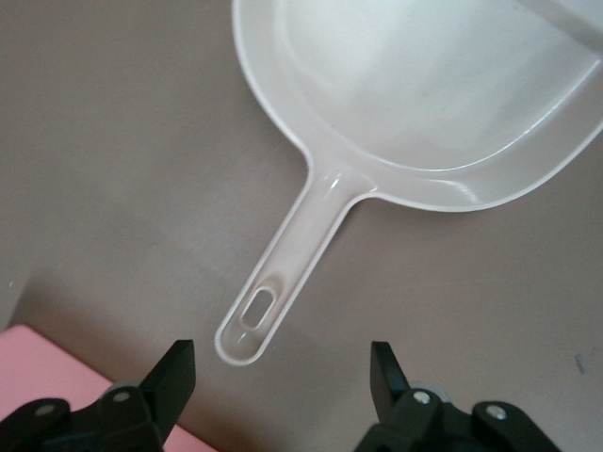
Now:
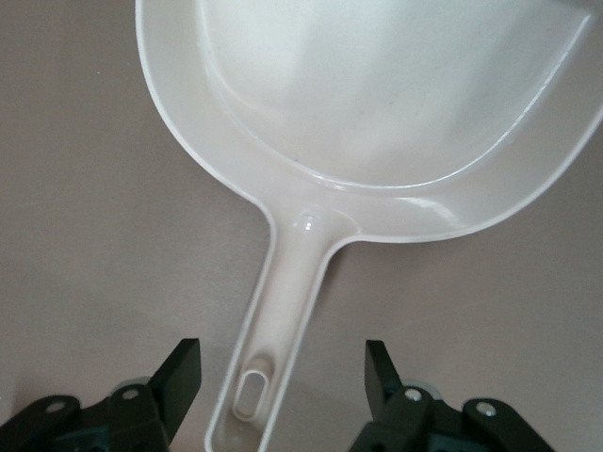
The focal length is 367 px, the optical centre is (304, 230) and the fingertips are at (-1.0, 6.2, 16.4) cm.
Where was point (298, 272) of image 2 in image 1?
[320, 215]
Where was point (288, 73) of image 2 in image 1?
[345, 51]
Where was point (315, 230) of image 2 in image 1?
[341, 184]
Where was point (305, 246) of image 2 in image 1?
[330, 196]
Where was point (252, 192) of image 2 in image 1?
[301, 139]
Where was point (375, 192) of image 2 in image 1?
[393, 168]
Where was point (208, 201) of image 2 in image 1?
[247, 145]
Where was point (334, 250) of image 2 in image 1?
[355, 201]
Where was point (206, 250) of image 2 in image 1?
[235, 188]
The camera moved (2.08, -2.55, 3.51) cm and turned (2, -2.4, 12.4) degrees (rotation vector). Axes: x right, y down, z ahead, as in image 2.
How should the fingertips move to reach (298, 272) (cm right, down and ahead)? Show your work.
Match in image 1: (320, 215)
Lens distortion: small
Without the rotation = (320, 215) rotated by (-2, 2.4, -12.4) degrees = (333, 223)
Parallax in y = 223 - 272 = -49 px
Pixels from centre = 223 - 230 = -7 px
Depth = (focal length * move down - pixels from centre * move ahead) / parallax = (367 * (-2.55) - (-7) * 3.51) / (-49) = (-935.85 - (-24.57)) / (-49) = -911.28 / (-49) = 18.6 cm
Right of the camera = (x - centre x) * depth / focal length = (298 - 304) * 18.6 / 367 = -0.3 cm
Down from the camera = (y - centre y) * depth / focal length = (272 - 230) * 18.6 / 367 = 2.1 cm
Offset = (right, down, depth) - fingertips = (-0.3, 2.1, 18.6) - (-1.0, 6.2, 16.4) = (0.7, -4.1, 2.2) cm
Is that point where the fingertips would close? no
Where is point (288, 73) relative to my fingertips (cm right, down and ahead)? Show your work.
Match in image 1: (345, 51)
Lens distortion: small
Without the rotation = (345, 51) rotated by (-2, 2.4, -12.4) degrees = (322, 60)
Parallax in x = 322 - 288 = 34 px
Pixels from centre = 322 - 304 = 18 px
Depth = (focal length * move right - pixels from centre * move ahead) / parallax = (367 * 2.08 - 18 * 3.51) / 34 = (763.36 - 63.18) / 34 = 700.18 / 34 = 20.6 cm
Right of the camera = (x - centre x) * depth / focal length = (288 - 304) * 20.6 / 367 = -0.9 cm
Down from the camera = (y - centre y) * depth / focal length = (73 - 230) * 20.6 / 367 = -8.8 cm
Offset = (right, down, depth) - fingertips = (-0.9, -8.8, 20.6) - (-1.0, 6.2, 16.4) = (0.1, -15.0, 4.2) cm
Is that point where the fingertips would close? no
